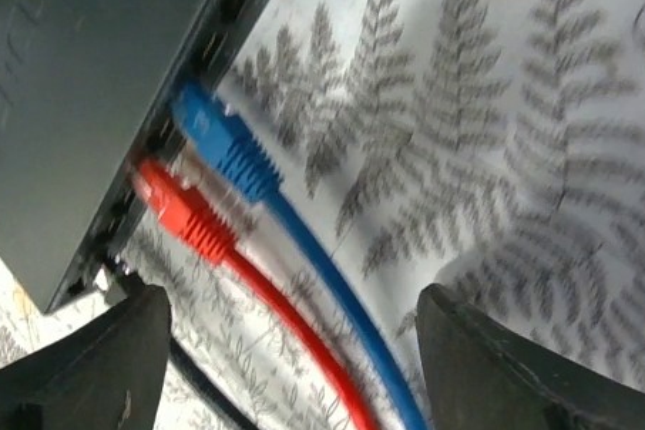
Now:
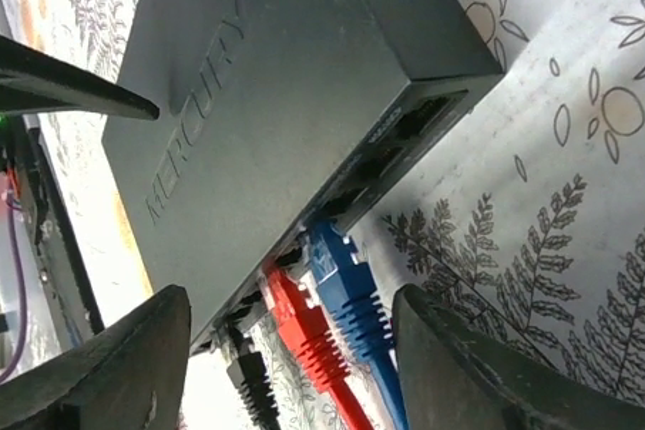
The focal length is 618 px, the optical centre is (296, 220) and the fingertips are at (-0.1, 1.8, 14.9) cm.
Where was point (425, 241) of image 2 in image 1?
[273, 74]
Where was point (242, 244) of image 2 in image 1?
[108, 137]
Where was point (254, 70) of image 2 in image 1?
out of view
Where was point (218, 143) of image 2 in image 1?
[61, 41]
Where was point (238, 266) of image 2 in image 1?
[102, 172]
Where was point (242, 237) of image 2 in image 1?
[107, 131]
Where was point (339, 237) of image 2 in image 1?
[206, 97]
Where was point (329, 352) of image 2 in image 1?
[216, 222]
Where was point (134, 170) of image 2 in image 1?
out of view
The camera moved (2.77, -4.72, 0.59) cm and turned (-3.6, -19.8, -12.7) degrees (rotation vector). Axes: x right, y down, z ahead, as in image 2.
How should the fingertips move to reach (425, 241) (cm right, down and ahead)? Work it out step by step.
Same point in image 1: (273, 74)
Lens distortion: small
Corrected for the turn = (273, 74) rotated by (3.6, 19.8, 12.7) degrees = (534, 46)
Parallax in y = 46 - 241 = -195 px
Pixels from centre = 46 - 220 = -174 px
Depth = (focal length * move down - pixels from centre * move ahead) / parallax = (618 * (-4.72) - (-174) * 0.59) / (-195) = (-2916.96 - (-102.66)) / (-195) = -2814.3 / (-195) = 14.4 cm
Right of the camera = (x - centre x) * depth / focal length = (425 - 296) * 14.4 / 618 = 3.0 cm
Down from the camera = (y - centre y) * depth / focal length = (241 - 220) * 14.4 / 618 = 0.5 cm
Offset = (right, down, depth) - fingertips = (3.0, 0.5, 14.4) - (-0.1, 1.8, 14.9) = (3.1, -1.3, -0.5) cm
Between the fingers? maybe
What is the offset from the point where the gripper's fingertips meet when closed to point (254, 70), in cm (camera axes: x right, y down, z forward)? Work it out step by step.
Same point in image 1: out of view, so can't triangulate
Depth by eye: about 14.5 cm
Right of the camera = (x - centre x) * depth / focal length = (254 - 296) * 14.5 / 618 = -1.0 cm
Down from the camera = (y - centre y) * depth / focal length = (70 - 220) * 14.5 / 618 = -3.5 cm
Offset = (right, down, depth) - fingertips = (-1.0, -3.5, 14.5) - (-0.1, 1.8, 14.9) = (-0.9, -5.3, -0.4) cm
Between the fingers? no
